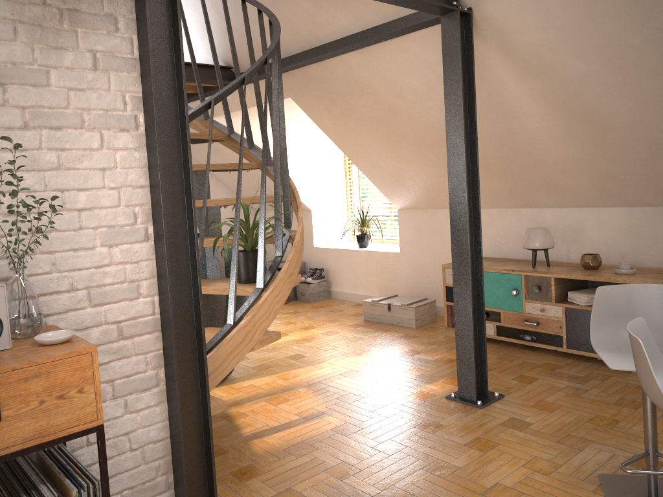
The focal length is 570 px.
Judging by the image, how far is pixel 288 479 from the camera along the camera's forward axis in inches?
107

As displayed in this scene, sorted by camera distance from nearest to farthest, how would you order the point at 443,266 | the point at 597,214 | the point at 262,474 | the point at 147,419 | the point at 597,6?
the point at 147,419 < the point at 262,474 < the point at 597,6 < the point at 597,214 < the point at 443,266

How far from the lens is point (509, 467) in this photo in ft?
8.90

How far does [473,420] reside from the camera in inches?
128

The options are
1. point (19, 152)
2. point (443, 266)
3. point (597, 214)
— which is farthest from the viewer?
point (443, 266)

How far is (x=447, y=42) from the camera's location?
3.41m

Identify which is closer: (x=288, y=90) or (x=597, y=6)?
(x=597, y=6)

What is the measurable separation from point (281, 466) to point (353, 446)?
1.32 feet

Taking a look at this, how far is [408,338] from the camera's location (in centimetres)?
503

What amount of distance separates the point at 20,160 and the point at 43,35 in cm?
44

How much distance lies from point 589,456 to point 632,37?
2.19 meters

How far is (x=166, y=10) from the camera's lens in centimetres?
221

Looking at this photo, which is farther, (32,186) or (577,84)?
(577,84)

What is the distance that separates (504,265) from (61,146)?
3.70m

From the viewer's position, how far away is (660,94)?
10.9 feet

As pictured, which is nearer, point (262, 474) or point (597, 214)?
point (262, 474)

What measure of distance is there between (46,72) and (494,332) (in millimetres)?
3805

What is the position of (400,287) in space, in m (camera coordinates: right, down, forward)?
(0.75, 0.69, 6.20)

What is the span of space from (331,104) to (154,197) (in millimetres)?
3010

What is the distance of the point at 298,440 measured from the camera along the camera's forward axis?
3140mm

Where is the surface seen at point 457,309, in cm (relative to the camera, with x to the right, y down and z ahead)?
(77, 52, 353)

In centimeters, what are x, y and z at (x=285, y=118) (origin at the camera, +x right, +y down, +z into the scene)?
(-54, -124, 673)

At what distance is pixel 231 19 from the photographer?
4575 mm
